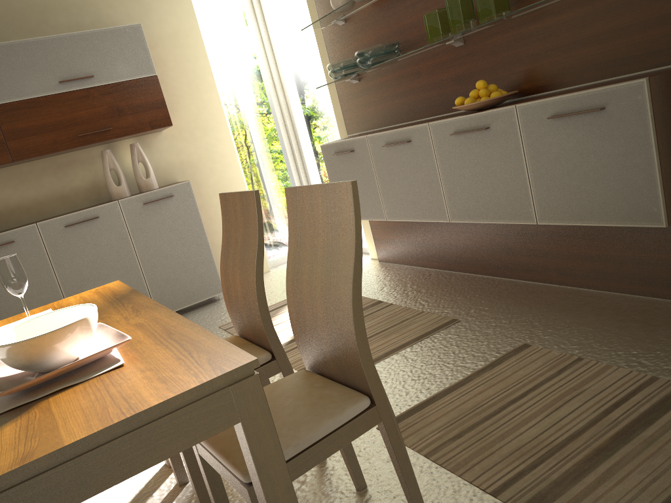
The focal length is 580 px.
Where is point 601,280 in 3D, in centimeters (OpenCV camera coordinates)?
(136, 15, 297)

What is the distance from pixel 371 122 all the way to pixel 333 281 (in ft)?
9.37

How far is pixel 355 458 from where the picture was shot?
1885 millimetres

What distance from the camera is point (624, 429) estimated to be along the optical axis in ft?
6.09

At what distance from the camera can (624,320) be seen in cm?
261

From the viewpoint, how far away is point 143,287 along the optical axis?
178 inches

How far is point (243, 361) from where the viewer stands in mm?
1067

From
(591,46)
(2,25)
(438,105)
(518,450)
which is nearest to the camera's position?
(518,450)

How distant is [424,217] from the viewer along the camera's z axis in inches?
136

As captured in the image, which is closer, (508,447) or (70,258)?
(508,447)

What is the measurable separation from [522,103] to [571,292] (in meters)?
1.08

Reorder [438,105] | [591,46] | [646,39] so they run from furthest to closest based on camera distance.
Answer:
[438,105]
[591,46]
[646,39]

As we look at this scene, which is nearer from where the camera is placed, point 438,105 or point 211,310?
point 438,105

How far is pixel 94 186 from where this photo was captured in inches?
182

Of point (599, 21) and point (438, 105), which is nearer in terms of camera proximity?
point (599, 21)

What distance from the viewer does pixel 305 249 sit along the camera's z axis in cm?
166

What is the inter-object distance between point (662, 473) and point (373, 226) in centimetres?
317

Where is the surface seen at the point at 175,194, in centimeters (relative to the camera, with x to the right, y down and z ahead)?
(-127, -45, 460)

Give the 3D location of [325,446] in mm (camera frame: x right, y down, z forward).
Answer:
(-23, 477, 1422)

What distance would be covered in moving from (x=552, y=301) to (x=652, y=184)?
0.97m

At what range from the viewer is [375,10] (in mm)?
3758

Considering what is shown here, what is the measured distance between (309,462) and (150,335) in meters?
0.49

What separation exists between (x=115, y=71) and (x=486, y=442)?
148 inches
